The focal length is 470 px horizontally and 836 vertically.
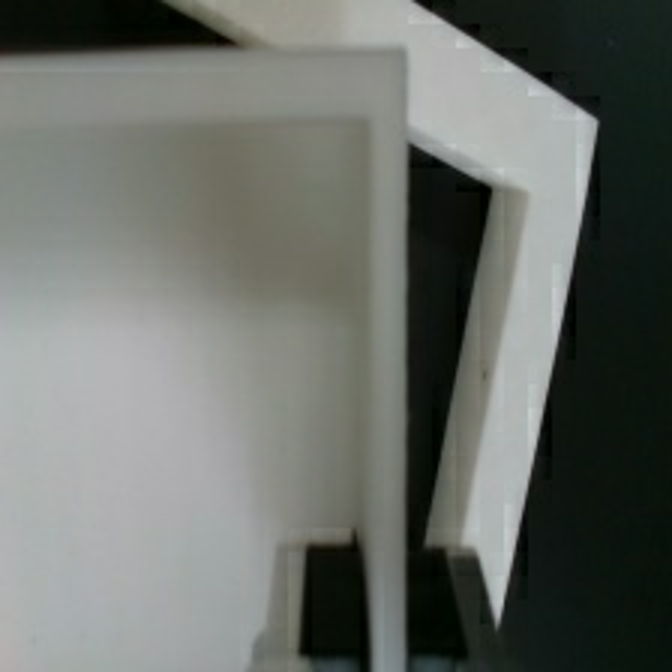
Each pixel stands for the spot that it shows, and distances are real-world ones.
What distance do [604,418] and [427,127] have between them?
114mm

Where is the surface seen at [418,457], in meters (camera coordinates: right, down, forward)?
(0.032, 0.030, 0.196)

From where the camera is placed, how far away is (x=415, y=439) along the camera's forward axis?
195mm

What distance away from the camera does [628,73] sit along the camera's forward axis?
18.9cm

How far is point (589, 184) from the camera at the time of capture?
0.632 ft

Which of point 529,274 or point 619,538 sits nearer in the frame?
point 529,274

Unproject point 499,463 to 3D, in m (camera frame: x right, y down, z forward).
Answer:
(0.057, 0.027, 0.170)

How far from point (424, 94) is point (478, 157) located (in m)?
0.022

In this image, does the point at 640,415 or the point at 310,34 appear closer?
the point at 310,34

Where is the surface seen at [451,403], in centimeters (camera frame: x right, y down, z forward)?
(4.6, 1.7, 19.6)

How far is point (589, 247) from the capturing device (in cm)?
19.5

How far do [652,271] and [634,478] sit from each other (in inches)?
2.04

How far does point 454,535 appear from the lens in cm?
17.8

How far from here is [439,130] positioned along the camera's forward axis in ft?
0.516

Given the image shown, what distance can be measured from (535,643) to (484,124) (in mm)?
135

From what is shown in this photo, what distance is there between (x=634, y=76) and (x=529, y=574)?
12.4 centimetres

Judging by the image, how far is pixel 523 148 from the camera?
0.526 feet

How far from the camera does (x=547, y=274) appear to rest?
165 mm

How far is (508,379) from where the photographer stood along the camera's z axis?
0.167 m

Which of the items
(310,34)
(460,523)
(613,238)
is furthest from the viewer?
(613,238)

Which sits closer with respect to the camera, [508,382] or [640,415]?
[508,382]

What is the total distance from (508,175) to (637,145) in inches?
2.87

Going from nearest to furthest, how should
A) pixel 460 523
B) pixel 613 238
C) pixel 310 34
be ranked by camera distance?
pixel 310 34 → pixel 460 523 → pixel 613 238
